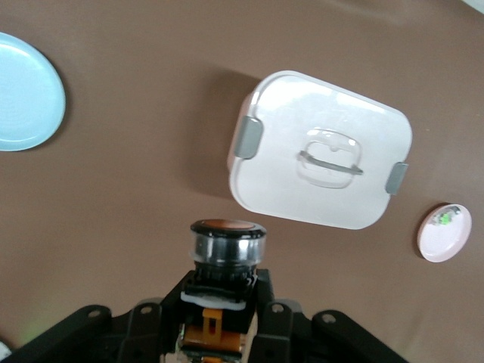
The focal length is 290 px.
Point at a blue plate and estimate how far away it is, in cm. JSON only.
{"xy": [22, 90], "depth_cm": 48.6}
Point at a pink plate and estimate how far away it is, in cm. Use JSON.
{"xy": [444, 235], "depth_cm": 84.8}
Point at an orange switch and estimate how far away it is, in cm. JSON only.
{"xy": [226, 246], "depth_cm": 12.4}
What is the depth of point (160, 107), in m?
0.556
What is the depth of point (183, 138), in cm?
58.4
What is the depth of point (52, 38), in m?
0.481
